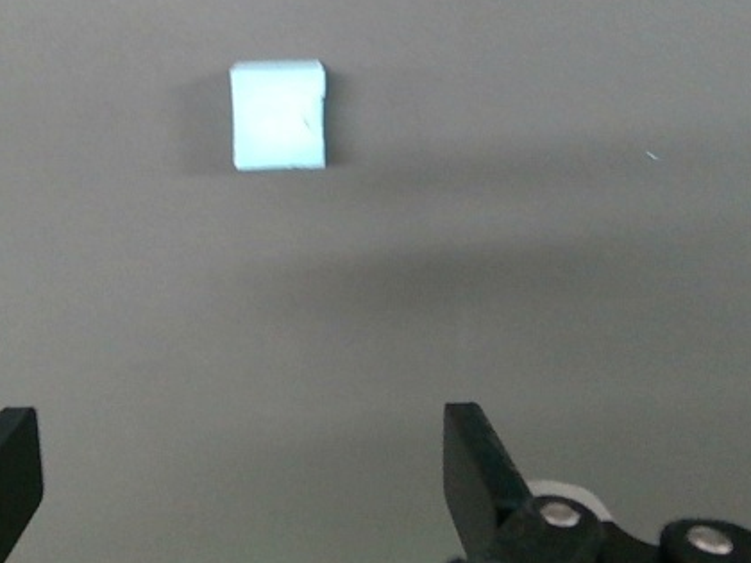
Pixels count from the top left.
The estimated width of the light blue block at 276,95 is 5.6 cm.
